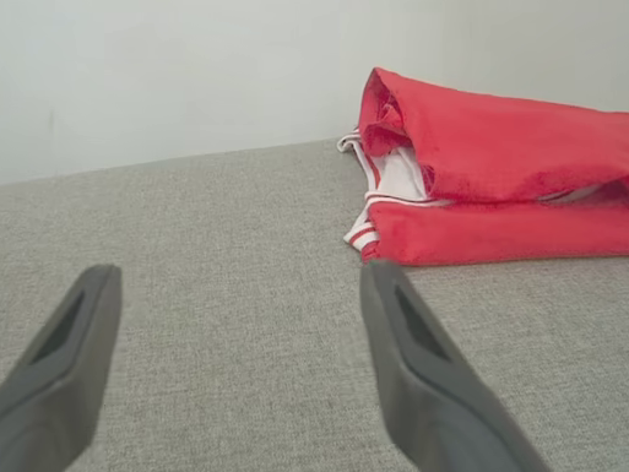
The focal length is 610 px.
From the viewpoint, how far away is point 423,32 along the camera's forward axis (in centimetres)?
58.4

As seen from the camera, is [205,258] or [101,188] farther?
[101,188]

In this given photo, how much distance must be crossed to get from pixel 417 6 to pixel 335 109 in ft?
0.389

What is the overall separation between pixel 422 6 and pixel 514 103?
234 mm

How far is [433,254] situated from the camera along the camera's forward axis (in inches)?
11.15

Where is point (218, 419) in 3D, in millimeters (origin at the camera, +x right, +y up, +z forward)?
(-34, -67, 213)

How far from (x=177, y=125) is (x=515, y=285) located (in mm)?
402

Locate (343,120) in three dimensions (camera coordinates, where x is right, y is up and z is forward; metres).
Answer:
(0.030, 0.116, 0.610)

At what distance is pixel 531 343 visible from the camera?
24.5 centimetres

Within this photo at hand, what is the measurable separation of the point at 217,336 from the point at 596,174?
0.194 meters

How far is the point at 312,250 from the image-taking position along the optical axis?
0.303m

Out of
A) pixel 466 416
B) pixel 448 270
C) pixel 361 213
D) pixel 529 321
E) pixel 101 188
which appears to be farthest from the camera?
pixel 101 188

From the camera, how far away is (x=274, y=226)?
1.073ft

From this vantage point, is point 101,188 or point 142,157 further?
point 142,157

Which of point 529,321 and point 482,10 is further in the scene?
point 482,10

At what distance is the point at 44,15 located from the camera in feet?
1.694

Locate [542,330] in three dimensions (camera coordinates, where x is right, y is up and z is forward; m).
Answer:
(0.094, -0.039, 0.252)

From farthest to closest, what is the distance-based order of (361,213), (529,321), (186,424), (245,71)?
(245,71) > (361,213) > (529,321) > (186,424)

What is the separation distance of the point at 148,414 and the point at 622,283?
214 millimetres

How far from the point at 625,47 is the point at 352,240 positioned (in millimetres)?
473

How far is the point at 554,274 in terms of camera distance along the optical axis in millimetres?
284

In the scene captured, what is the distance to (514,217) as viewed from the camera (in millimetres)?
292

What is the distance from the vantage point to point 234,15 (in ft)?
1.794
